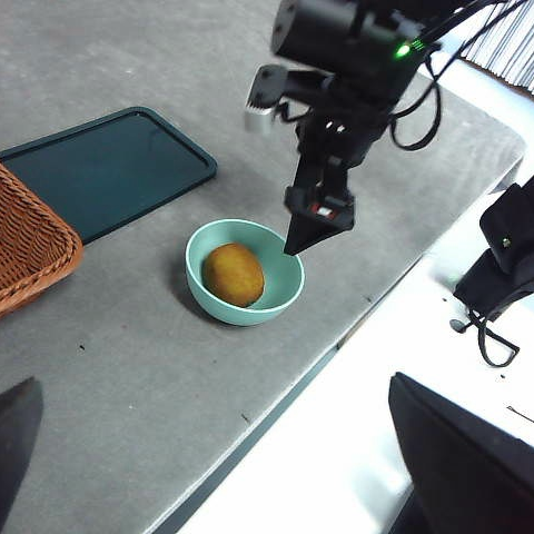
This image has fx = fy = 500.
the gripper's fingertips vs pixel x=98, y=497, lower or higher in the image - higher
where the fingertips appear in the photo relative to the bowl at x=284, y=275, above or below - below
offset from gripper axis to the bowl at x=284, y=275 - 2.7 inches right, then 4.7 inches down
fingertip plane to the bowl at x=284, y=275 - 15.0 inches
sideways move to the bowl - 2.7 inches right
